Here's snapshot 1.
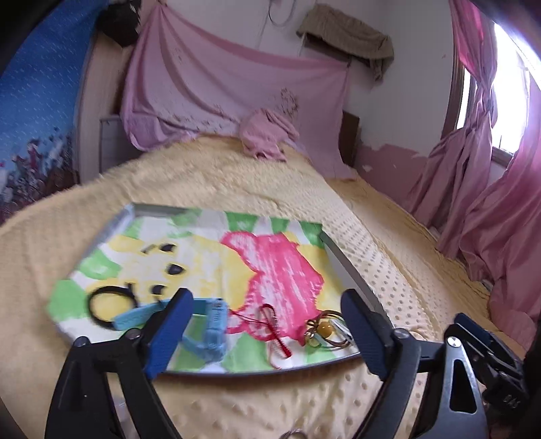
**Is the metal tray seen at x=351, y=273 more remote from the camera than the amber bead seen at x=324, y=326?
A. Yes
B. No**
A

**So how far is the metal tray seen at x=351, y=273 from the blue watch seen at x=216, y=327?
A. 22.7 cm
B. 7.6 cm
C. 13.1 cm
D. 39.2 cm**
A

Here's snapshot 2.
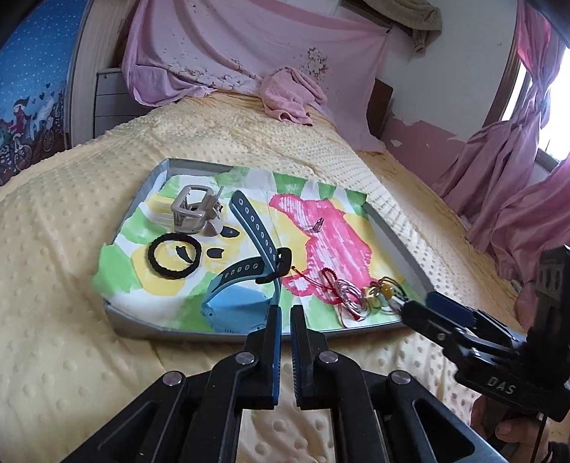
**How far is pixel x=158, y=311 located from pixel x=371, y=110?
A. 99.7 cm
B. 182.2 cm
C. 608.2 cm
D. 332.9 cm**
B

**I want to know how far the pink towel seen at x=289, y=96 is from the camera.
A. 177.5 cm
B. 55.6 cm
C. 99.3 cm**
C

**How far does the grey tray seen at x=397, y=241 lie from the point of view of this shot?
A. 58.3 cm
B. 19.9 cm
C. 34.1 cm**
C

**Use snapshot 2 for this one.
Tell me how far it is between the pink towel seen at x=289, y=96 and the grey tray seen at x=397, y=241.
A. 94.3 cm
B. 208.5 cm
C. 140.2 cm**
A

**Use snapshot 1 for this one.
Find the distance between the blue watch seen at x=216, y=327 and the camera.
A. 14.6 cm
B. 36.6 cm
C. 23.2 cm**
A

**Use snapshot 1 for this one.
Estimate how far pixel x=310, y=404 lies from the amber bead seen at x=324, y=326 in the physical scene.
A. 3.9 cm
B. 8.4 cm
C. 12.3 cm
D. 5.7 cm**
B

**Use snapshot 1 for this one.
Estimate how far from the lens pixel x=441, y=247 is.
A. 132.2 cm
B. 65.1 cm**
B

